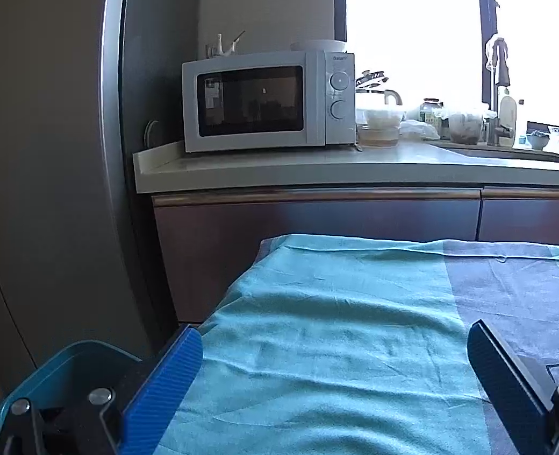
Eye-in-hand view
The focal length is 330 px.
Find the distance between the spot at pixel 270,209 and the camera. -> Approximately 67.0 centimetres.
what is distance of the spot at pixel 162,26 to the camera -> Approximately 75.2 centimetres.
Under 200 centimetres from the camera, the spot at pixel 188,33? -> Yes.
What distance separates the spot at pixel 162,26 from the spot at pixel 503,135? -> Approximately 121.9 centimetres.
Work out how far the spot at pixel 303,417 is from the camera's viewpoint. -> Approximately 19.2 centimetres.
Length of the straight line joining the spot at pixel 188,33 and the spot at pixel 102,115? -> Approximately 60.7 centimetres.
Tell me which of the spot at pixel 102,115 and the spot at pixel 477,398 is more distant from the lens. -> The spot at pixel 102,115.
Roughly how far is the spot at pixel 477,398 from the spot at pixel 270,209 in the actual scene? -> Approximately 53.7 centimetres.
